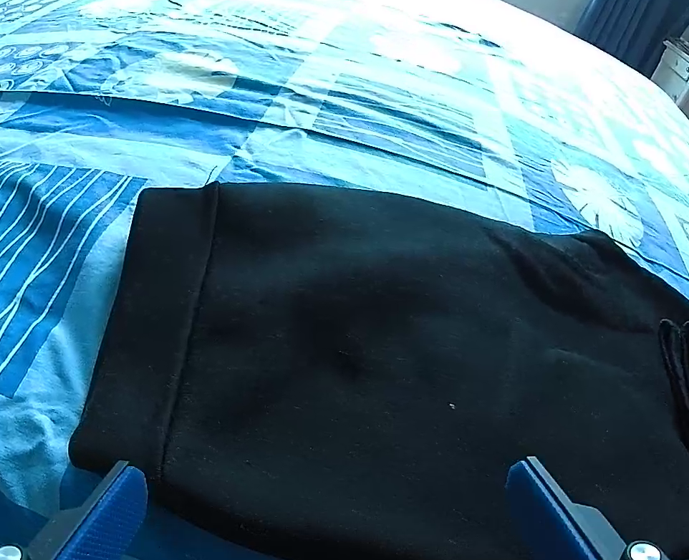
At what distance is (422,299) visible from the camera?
0.643ft

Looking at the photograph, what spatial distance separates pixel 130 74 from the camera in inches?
13.92

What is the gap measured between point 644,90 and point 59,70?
4.835ft

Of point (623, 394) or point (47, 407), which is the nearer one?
point (47, 407)

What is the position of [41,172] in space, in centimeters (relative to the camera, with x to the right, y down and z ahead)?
(-20.0, -8.0, 24.0)

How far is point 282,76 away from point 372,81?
0.10 meters

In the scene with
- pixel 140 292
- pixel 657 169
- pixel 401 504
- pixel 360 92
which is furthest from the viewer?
pixel 657 169

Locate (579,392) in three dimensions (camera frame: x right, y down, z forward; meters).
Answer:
(0.119, 0.053, 0.194)

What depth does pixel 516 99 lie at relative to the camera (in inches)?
20.50

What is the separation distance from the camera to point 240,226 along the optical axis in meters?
0.20

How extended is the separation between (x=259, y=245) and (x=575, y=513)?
0.17 metres

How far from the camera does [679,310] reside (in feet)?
0.91

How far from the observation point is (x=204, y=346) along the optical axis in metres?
0.17

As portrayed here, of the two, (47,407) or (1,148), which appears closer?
(47,407)

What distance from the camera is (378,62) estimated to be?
1.555 ft

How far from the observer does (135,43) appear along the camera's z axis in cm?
40.5

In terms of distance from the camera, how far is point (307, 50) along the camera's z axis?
0.46 meters

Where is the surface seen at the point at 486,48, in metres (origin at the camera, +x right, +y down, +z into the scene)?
(0.246, -0.410, 0.665)

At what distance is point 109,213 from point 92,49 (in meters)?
0.31

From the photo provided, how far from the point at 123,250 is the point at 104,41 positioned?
0.37 m

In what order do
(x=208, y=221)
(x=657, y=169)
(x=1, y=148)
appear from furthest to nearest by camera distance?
(x=657, y=169) → (x=1, y=148) → (x=208, y=221)

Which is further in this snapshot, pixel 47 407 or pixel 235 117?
pixel 235 117

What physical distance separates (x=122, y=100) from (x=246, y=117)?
4.47 inches
